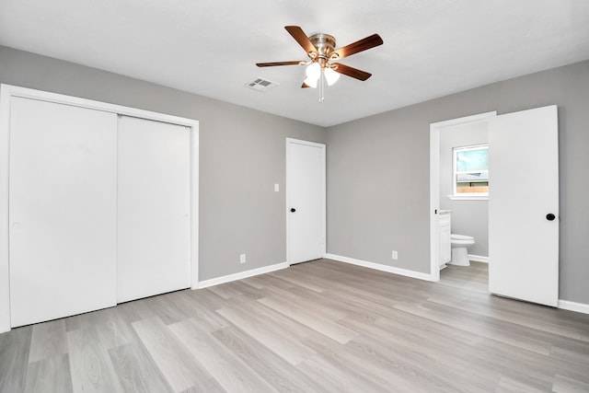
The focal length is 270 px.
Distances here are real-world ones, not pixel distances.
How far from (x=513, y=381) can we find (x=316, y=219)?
3476mm

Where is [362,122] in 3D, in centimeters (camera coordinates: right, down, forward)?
(114, -124, 450)

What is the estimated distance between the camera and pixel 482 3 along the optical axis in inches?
71.6

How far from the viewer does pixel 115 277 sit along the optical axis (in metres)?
2.84

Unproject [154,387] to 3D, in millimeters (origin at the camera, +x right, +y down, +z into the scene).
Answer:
(-874, 1186, 1663)

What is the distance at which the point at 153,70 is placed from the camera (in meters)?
2.78

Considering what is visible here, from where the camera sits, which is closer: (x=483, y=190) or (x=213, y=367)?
(x=213, y=367)

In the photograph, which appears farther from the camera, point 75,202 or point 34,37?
point 75,202

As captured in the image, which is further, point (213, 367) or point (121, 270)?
point (121, 270)

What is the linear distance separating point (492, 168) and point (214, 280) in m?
3.71

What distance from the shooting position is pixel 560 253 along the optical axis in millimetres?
2762

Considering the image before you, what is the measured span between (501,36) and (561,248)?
2201 millimetres

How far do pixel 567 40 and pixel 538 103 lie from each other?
0.76m

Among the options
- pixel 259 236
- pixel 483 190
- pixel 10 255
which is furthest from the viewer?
pixel 483 190

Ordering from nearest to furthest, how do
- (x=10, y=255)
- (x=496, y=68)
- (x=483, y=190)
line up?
(x=10, y=255) < (x=496, y=68) < (x=483, y=190)

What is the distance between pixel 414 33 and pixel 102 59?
2831 mm

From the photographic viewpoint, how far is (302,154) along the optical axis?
15.5ft

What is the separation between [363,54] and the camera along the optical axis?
2.46 m

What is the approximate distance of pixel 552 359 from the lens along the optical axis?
1.91 m

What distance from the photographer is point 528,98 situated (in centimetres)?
294

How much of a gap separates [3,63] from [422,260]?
5009 millimetres

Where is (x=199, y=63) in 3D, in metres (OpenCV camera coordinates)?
(-0.95, -1.32, 2.66)

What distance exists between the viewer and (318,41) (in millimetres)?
2174
